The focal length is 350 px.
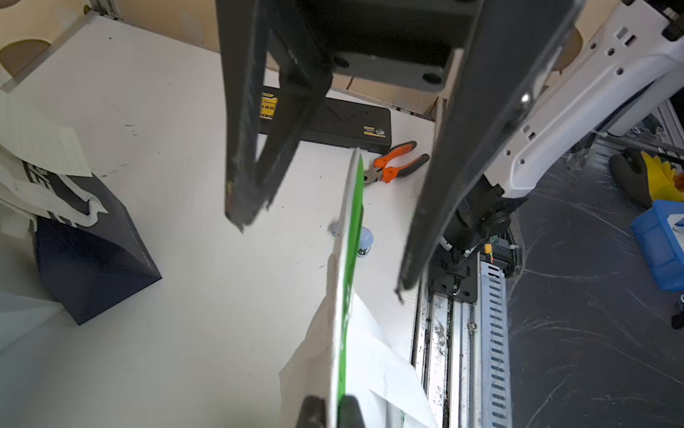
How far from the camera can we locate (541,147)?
387 millimetres

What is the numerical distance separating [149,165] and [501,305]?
0.555 m

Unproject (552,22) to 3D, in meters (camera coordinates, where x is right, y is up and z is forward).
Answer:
(0.052, 0.045, 0.089)

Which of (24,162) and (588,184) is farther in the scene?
(588,184)

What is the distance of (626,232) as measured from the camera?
628mm

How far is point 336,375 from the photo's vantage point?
0.094m

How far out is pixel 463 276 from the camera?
19.86 inches

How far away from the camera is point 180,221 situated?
19.10 inches

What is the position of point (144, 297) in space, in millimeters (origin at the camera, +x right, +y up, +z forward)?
(-246, -97, 424)

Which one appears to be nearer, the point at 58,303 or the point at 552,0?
the point at 552,0

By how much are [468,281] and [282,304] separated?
26.7 cm

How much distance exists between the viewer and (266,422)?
0.383 m

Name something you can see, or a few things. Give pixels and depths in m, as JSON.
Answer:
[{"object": "navy bag", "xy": [91, 251], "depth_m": 0.358}]

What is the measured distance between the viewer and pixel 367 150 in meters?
0.615

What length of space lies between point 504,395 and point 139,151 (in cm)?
60.6

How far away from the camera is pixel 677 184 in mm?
664

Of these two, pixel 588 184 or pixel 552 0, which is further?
pixel 588 184

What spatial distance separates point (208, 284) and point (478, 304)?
37.2cm
